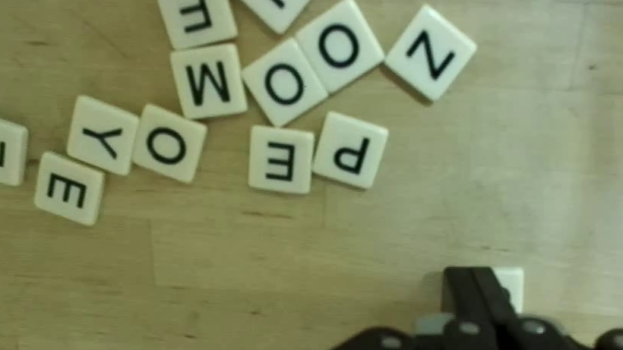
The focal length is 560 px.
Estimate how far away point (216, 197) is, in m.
0.175
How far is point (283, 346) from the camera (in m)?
0.193
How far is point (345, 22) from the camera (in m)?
0.151
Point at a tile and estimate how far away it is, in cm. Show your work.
Position in the image: (433, 51)
Endpoints: (408, 82), (453, 25)
Apparent span = √((453 − 408)² + (82 − 25)²) = 73 px
True span ≈ 1.9 cm
Depth = focal length × true span ÷ apparent span = 560 × 1.9 ÷ 73 = 14.6 cm
